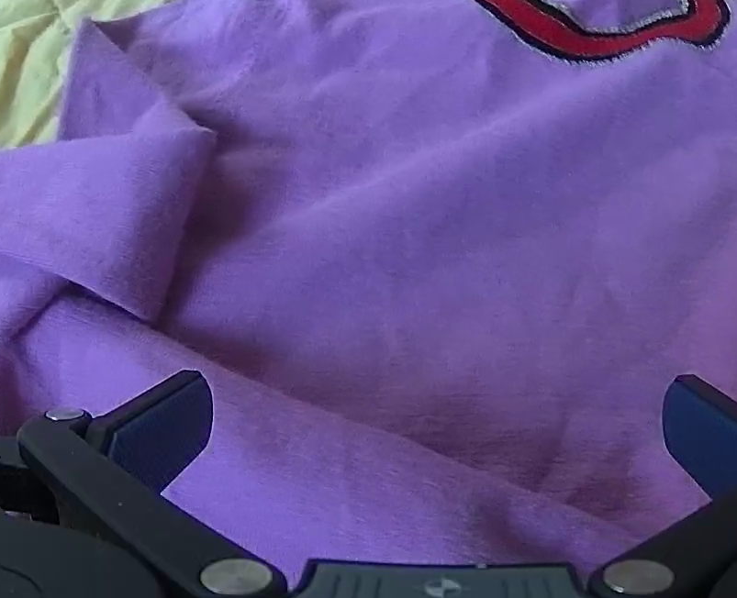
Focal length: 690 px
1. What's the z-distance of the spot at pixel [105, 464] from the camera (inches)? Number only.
3.4
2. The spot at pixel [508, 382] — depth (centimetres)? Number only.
21.8
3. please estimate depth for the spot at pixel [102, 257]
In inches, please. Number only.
8.1
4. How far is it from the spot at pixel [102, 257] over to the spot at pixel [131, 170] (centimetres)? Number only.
3.3
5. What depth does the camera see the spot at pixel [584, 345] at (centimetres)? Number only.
22.5
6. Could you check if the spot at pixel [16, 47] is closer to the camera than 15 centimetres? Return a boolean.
False
